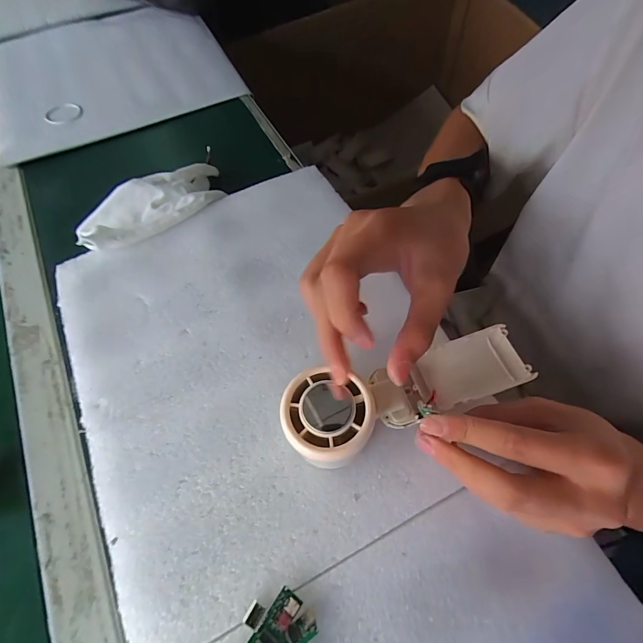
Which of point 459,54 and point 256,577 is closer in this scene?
point 256,577

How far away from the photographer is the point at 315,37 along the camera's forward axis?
0.766 metres

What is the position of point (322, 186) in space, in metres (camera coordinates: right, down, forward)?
(0.001, -0.140, 0.377)

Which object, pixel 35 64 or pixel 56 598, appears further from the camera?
pixel 35 64

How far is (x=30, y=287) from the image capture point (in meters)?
0.358

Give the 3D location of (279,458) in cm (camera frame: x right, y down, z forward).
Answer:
(-2.9, 9.5, 25.1)

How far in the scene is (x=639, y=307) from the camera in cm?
25.8

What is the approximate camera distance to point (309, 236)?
34.2 centimetres

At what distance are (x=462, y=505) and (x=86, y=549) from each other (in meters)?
0.262

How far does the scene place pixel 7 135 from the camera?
18.23 inches

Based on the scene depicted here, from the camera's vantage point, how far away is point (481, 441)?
0.197 metres

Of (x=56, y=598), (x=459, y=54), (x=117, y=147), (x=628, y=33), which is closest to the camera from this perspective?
(x=628, y=33)

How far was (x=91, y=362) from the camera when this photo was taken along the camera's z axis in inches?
11.45

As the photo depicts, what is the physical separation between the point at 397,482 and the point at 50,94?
2.123 feet

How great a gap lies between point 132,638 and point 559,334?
1.277 ft

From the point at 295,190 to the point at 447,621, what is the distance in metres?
0.363

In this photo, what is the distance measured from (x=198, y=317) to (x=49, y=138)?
14.66 inches

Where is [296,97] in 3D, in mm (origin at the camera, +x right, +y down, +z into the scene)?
(-64, -587, 952)

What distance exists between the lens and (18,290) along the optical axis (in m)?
0.358

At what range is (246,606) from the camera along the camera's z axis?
8.33 inches

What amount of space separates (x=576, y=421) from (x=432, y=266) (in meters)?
0.127

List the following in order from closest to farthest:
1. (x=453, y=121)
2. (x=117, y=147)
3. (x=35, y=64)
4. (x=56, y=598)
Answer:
(x=56, y=598) < (x=453, y=121) < (x=117, y=147) < (x=35, y=64)

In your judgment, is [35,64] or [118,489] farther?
[35,64]
